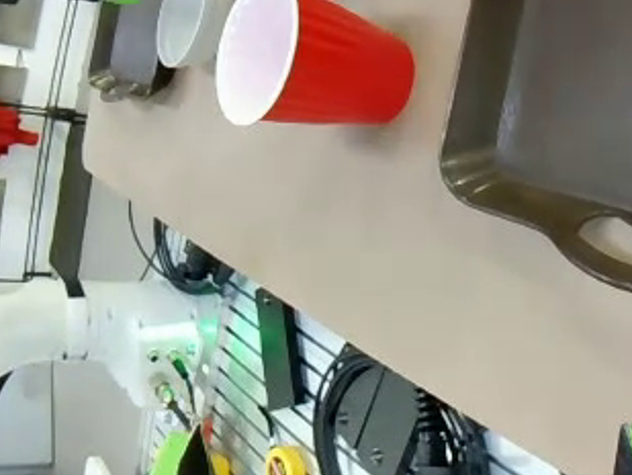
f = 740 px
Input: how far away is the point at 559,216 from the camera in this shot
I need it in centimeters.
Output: around 36.5 cm
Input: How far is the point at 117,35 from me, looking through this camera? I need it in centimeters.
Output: around 103.3 cm
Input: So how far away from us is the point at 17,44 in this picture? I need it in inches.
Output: around 153.3 in
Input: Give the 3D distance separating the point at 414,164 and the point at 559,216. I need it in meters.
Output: around 0.139 m
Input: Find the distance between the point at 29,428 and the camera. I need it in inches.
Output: around 179.0 in
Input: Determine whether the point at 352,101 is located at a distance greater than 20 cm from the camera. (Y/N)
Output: Y
